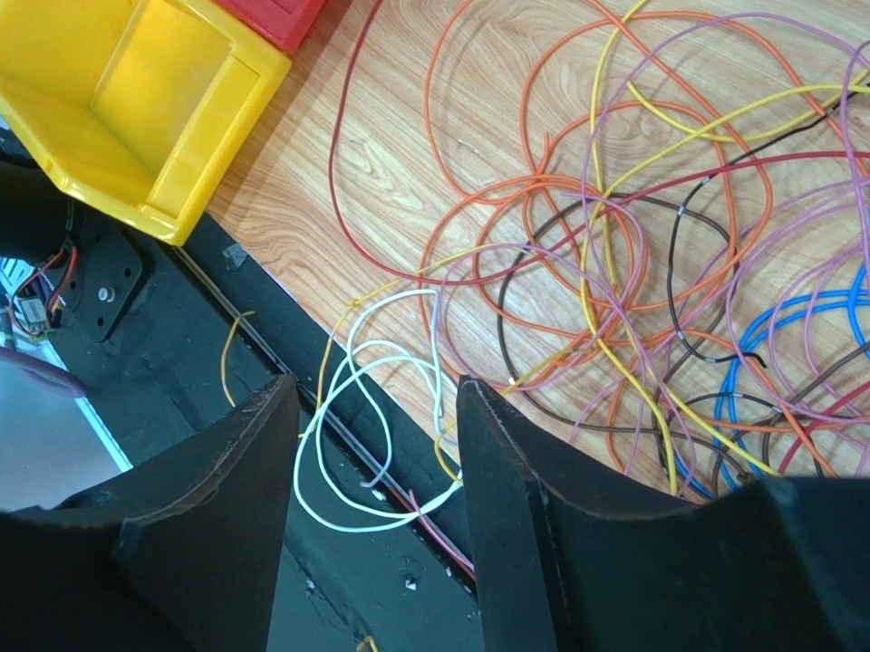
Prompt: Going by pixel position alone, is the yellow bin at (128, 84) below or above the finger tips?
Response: above

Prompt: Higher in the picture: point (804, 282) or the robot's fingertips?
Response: point (804, 282)

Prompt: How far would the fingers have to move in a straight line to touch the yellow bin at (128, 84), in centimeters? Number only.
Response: 34.9

